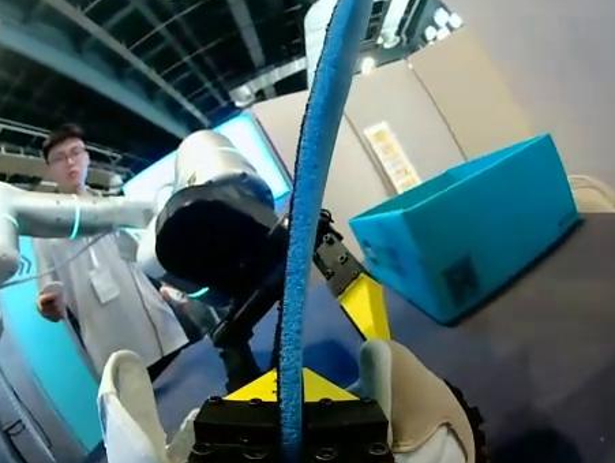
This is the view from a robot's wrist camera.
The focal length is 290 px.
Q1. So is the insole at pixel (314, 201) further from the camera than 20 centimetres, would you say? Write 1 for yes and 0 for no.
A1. 0

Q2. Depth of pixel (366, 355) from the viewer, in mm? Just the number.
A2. 111

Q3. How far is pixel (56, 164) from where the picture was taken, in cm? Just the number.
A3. 74.0

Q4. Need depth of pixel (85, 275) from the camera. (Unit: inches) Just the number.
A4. 29.5

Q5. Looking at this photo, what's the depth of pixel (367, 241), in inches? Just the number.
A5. 21.0

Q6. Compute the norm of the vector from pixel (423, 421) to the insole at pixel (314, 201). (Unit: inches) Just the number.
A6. 3.4

